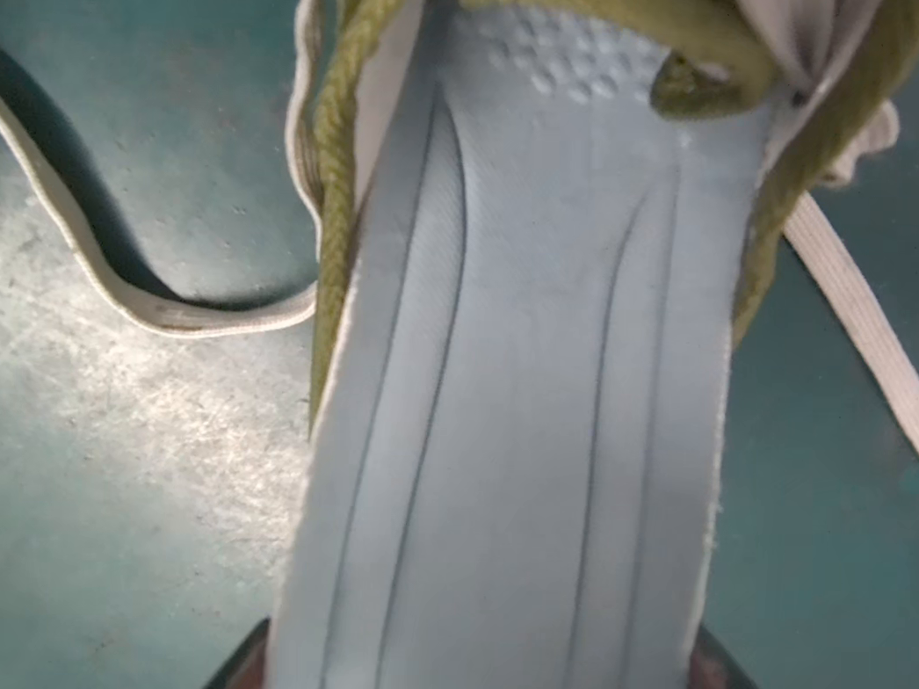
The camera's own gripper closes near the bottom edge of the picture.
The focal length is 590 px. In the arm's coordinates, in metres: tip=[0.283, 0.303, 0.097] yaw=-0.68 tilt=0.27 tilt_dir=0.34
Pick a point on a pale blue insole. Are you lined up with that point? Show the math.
Pale blue insole: pixel (517, 397)
Where the gripper would land: (486, 665)
Error right in the picture ≈ 0.004 m
Error up in the picture ≈ 0.043 m
Picture right, in the arm's axes = (cos(yaw), sin(yaw)) = (cos(-0.68), sin(-0.68)) = (0.778, -0.629)
Picture up, in the arm's axes = (-sin(yaw), cos(yaw)) = (0.629, 0.778)
Move = error right * picture right + error up * picture up = 0.004 * (0.778, -0.629) + 0.043 * (0.629, 0.778) = (0.030, 0.031) m
New position = tip + move = (0.283, 0.303) + (0.030, 0.031) = (0.313, 0.334) m
Distance to move = sqrt(0.030^2 + 0.031^2) = 0.043 m
Lined up (within 0.02 m)? 0.043 >= 0.02, so no
